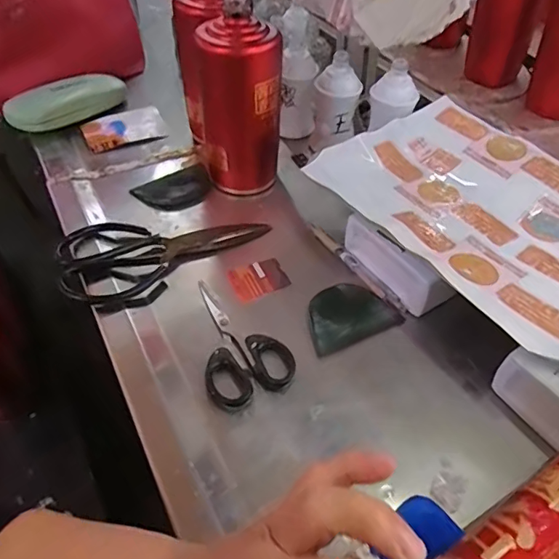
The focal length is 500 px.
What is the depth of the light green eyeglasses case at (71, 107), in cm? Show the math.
Opposite edges: (6, 120), (125, 84)
Real size parallel to the image plane ≈ 16.1 cm
Size in pixels = sqrt((125 - 6)^2 + (120 - 84)^2) = 124 px
Depth = focal length * real size / size in pixels = 500 * 16.1 / 124 = 64.9 cm
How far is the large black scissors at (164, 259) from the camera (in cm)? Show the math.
Opposite edges: (63, 239), (259, 238)
Real size parallel to the image plane ≈ 19.0 cm
Size in pixels = sqrt((259 - 63)^2 + (239 - 238)^2) = 196 px
Depth = focal length * real size / size in pixels = 500 * 19.0 / 196 = 48.5 cm
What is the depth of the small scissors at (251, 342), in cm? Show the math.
Opposite edges: (198, 287), (296, 362)
Real size parallel to the image plane ≈ 10.2 cm
Size in pixels = sqrt((296 - 198)^2 + (362 - 287)^2) = 123 px
Depth = focal length * real size / size in pixels = 500 * 10.2 / 123 = 41.5 cm
